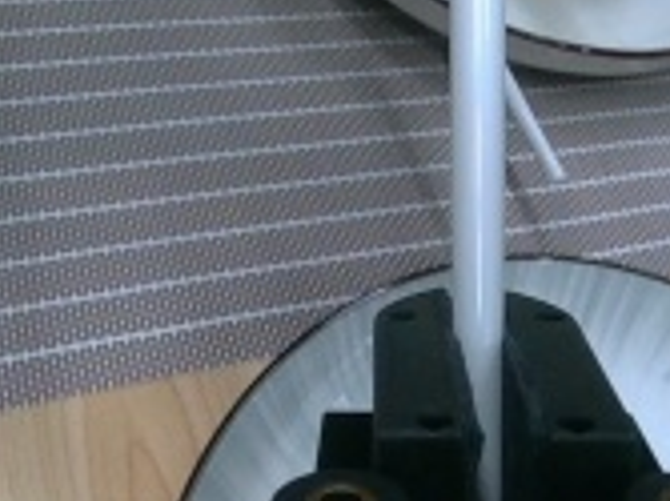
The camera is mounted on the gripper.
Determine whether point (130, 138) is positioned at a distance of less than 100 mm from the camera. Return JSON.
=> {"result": false}
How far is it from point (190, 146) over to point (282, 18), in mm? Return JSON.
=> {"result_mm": 61}
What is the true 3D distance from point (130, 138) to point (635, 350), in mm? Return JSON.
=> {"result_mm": 145}
